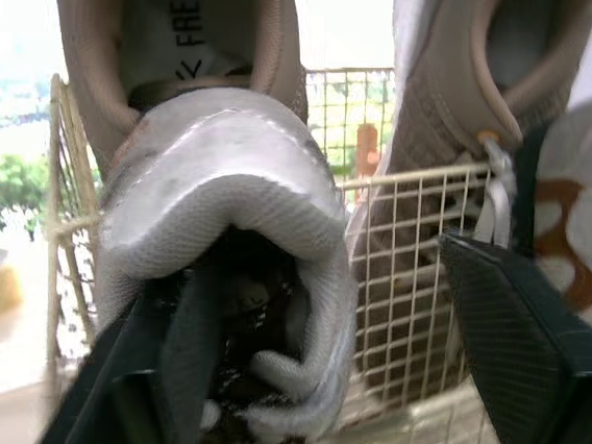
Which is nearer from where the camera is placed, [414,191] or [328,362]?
[328,362]

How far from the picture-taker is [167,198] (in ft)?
0.21

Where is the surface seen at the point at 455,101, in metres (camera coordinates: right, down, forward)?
(0.058, -0.044, 0.148)

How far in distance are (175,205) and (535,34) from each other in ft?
0.52

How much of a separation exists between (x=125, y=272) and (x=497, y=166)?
13.5 cm

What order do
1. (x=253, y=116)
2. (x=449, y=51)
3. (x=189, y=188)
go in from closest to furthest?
(x=189, y=188)
(x=253, y=116)
(x=449, y=51)

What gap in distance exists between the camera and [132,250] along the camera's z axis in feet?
0.21

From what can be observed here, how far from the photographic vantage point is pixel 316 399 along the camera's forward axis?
0.258 feet

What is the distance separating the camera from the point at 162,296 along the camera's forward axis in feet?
0.23

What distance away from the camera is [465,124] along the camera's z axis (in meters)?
0.15

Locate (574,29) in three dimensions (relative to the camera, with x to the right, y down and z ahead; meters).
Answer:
(0.102, -0.070, 0.148)

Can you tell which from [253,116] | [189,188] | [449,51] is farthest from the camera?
[449,51]

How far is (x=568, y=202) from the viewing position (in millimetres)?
136

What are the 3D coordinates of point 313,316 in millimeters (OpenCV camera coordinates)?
(3, 18, 77)

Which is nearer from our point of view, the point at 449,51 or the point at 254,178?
the point at 254,178

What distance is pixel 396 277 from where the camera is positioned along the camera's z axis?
0.563 ft

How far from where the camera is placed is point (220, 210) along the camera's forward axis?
0.211 feet

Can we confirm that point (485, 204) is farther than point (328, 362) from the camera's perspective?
Yes

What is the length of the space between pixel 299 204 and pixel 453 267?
2.01 inches

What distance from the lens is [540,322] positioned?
64mm

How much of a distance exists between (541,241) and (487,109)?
50mm

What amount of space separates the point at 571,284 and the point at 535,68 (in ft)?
0.28
